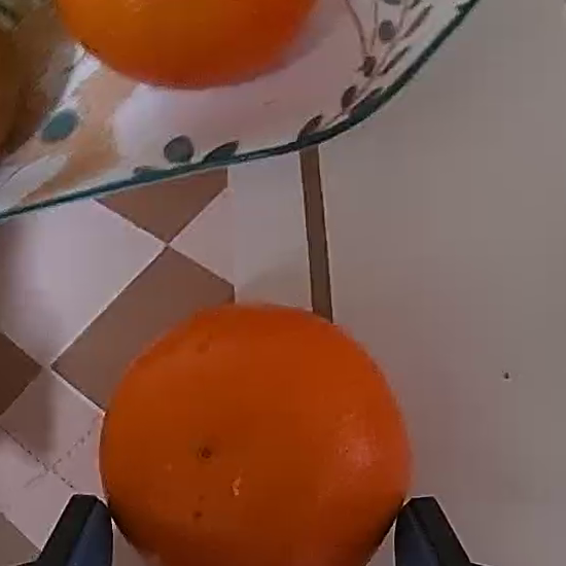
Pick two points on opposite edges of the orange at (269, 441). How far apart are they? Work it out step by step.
Actual size ≈ 5.3 cm
Edge pixels: (155, 563), (359, 346)
Apparent size = √((359 - 155)² + (563 - 346)²) = 298 px
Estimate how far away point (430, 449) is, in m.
0.142
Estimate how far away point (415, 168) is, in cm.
14.6
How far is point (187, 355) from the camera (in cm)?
11.1
